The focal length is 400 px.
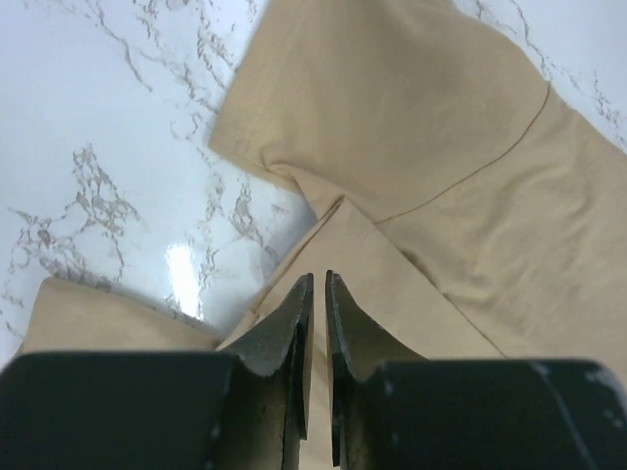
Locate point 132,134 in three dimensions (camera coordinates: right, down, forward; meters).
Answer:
(-0.101, -0.056, 0.221)

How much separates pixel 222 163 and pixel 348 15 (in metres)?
0.11

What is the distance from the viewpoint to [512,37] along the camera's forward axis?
0.24 metres

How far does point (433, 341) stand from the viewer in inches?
10.00

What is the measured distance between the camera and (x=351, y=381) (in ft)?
0.20

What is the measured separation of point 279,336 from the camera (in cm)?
8.8

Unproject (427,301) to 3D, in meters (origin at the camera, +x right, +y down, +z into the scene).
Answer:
(0.073, 0.043, 0.251)

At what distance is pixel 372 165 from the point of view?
0.777 feet

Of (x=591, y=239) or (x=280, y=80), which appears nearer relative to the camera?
(x=280, y=80)

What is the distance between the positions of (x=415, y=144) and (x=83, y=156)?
19.1cm

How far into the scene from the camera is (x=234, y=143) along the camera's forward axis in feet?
0.74

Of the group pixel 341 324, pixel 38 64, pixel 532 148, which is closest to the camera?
pixel 341 324

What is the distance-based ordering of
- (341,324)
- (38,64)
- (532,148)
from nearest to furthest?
1. (341,324)
2. (38,64)
3. (532,148)

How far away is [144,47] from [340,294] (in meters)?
0.18

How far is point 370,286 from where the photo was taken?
0.25 meters

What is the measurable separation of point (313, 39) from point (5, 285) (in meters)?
0.22

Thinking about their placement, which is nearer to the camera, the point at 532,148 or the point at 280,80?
the point at 280,80

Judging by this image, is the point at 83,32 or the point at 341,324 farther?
the point at 83,32

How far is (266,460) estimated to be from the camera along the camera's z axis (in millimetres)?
61

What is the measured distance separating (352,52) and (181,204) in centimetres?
13.2

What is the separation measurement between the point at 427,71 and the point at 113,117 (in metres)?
0.18

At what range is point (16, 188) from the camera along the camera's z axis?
0.22m

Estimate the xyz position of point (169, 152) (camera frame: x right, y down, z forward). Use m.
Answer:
(-0.081, -0.047, 0.224)
